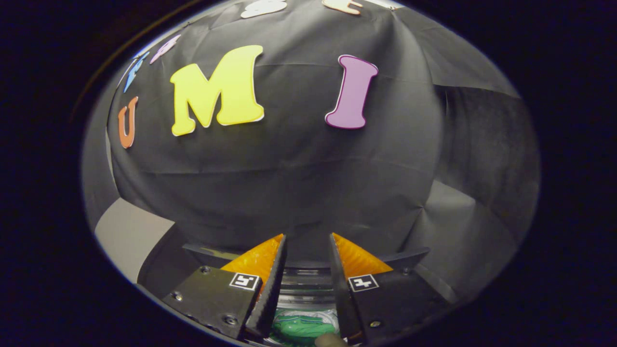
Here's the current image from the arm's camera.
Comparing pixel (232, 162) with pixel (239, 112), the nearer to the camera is pixel (239, 112).
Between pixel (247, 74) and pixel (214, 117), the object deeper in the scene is pixel (214, 117).
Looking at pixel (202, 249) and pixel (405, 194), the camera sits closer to pixel (202, 249).
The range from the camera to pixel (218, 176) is 20 inches.
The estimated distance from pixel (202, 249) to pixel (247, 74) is 19 inches.
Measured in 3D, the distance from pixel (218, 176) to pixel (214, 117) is 10 inches.
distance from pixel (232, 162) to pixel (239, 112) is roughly 8 inches
